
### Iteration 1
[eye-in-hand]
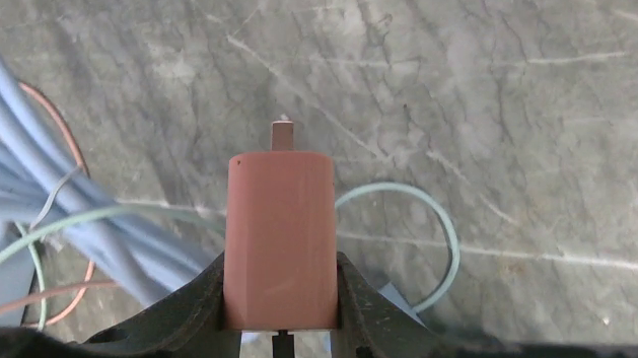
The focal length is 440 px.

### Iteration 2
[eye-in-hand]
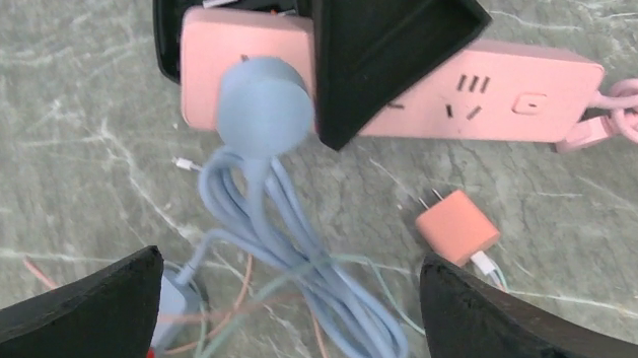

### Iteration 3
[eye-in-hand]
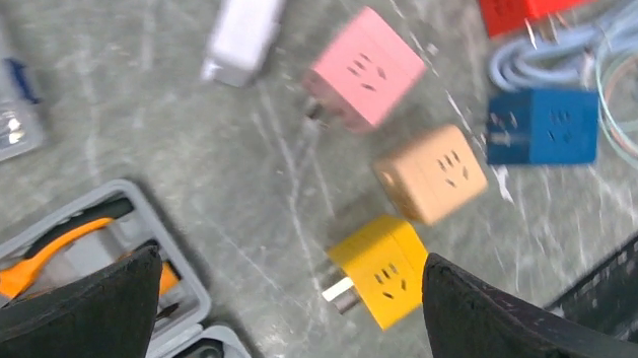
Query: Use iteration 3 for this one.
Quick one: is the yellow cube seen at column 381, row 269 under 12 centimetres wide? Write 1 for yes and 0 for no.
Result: 1
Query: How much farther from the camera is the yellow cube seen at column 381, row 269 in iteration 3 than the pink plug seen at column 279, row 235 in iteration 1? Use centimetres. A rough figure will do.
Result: 21
